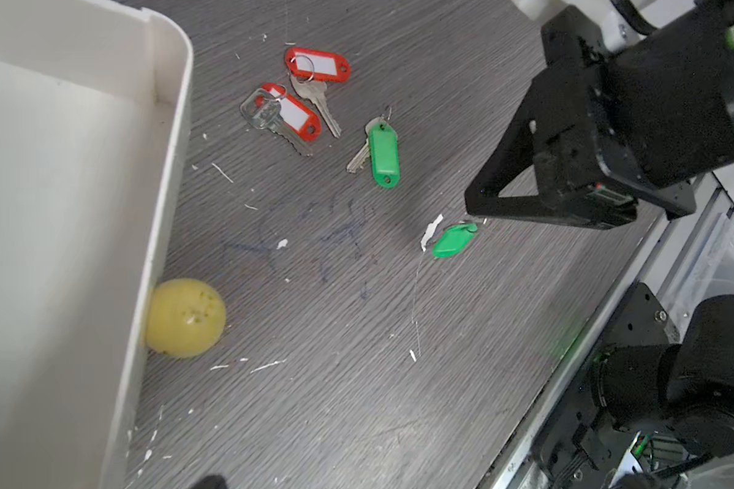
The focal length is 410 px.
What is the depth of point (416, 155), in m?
0.34
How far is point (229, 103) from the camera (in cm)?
27.8
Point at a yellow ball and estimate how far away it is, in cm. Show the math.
Pixel: (187, 328)
Opposite edges: (178, 358), (194, 279)
Size in the image = sqrt((194 - 178)^2 + (358 - 279)^2) = 81 px
Actual size: about 2.9 cm
Distance from the camera = focal length * actual size / size in the image = 410 * 2.9 / 81 = 14.7 cm
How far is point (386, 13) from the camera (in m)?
0.36
